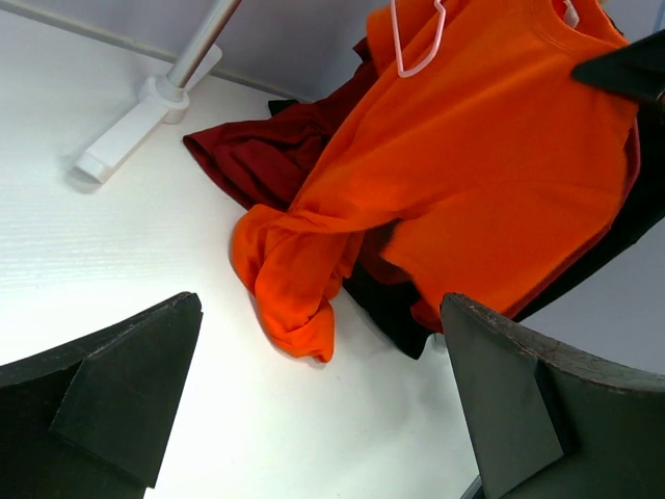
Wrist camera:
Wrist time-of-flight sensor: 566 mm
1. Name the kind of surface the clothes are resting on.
A smooth white surface
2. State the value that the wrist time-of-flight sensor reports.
566 mm
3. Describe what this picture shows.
Black gripper jaws are in front of orange, dark red and black garments, with a pale hanger at the top and a metal pole with a white foot standing on a white surface.
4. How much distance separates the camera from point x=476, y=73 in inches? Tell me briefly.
Its depth is about 15.2 inches.
